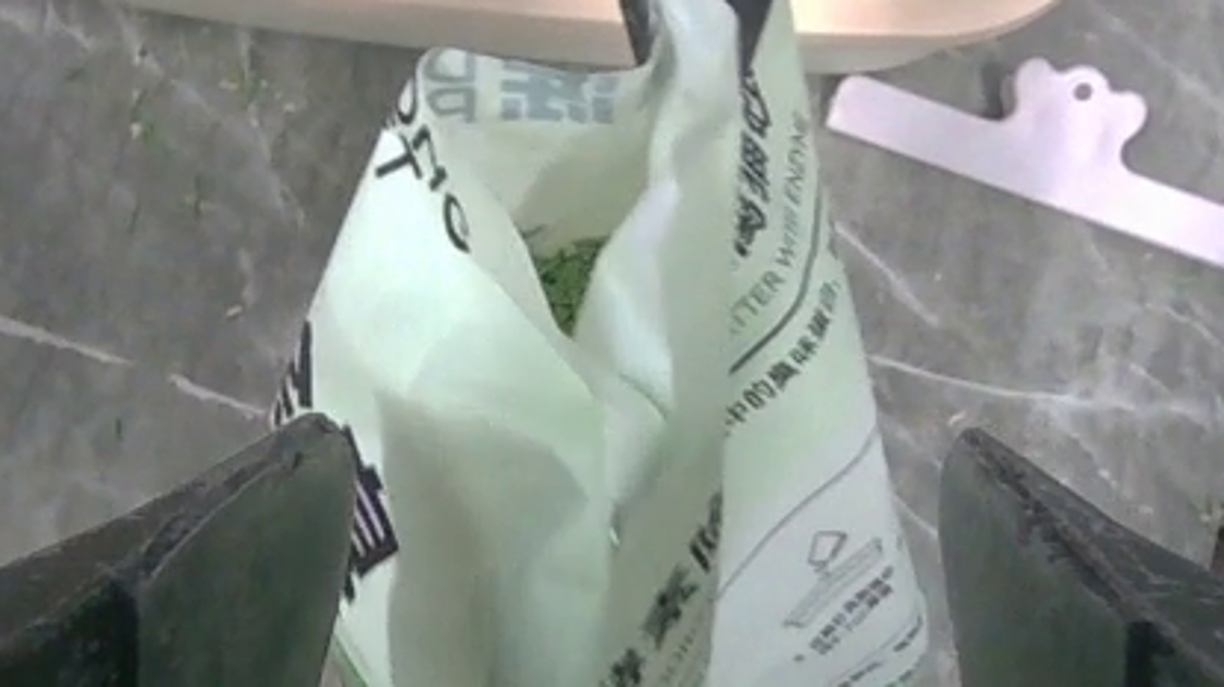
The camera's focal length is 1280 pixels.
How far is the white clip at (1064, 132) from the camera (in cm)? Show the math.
Actual span ≈ 4.5 cm
Edges: (1040, 201), (1087, 68)
Apparent span = √((1087 - 1040)² + (201 - 68)²) = 141 px
Depth = focal length · actual span / apparent span = 1280 · 4.5 / 141 = 40.9 cm
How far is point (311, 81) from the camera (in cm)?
40.6
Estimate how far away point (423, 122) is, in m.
0.159
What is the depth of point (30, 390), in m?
0.372
